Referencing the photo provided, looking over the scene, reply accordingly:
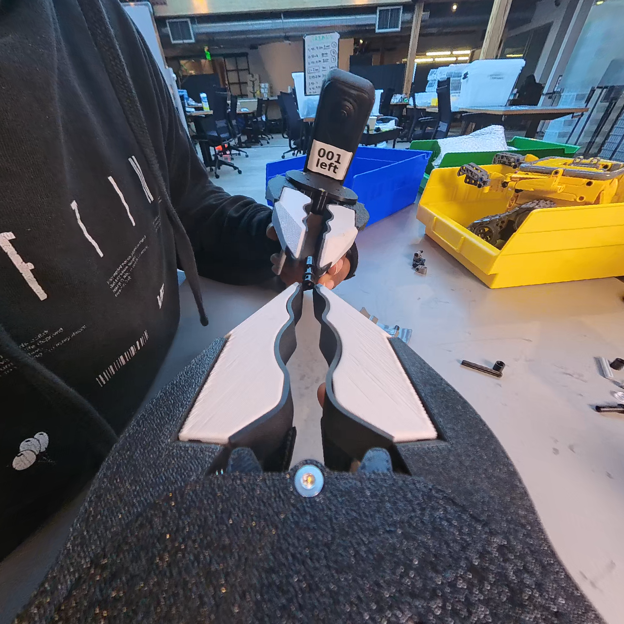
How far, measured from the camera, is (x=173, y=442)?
62 mm

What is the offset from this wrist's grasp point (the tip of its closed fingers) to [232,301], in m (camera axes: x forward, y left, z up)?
(0.176, 0.099, -0.001)

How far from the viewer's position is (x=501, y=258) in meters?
0.294

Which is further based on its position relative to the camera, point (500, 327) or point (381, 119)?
point (381, 119)

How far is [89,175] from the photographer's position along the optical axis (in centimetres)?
17.5

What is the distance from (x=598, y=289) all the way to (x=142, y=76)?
54.1cm

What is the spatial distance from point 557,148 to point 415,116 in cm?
412.6

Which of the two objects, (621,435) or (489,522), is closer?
(489,522)

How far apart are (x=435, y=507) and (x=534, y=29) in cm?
806.0

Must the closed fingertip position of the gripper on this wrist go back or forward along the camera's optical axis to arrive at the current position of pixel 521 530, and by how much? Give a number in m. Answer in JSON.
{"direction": "back", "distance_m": 0.104}

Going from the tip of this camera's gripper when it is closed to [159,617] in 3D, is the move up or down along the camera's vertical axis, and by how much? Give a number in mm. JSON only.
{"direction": "down", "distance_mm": 57}

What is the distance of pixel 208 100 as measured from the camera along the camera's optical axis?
3989mm

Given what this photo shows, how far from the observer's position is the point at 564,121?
4234 mm

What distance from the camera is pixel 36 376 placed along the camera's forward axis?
13.6cm

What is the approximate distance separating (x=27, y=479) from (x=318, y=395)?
18.0cm

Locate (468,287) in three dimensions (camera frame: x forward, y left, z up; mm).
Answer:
(335, -200, 32)

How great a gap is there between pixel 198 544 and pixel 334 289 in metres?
0.309

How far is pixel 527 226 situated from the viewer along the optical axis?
0.266 metres

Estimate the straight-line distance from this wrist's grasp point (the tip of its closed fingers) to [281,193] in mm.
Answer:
101

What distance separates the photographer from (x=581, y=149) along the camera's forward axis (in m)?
4.016

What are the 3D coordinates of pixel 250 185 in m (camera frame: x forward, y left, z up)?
(3.546, 0.839, 1.715)

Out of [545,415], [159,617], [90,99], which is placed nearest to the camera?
[159,617]

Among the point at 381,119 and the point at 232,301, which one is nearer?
the point at 232,301

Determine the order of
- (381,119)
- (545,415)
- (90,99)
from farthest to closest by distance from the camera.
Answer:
(381,119), (545,415), (90,99)

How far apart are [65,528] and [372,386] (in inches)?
8.23

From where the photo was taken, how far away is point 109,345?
0.191 meters

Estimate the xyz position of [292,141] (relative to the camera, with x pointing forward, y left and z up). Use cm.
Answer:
(402.3, 30.7, 261.5)
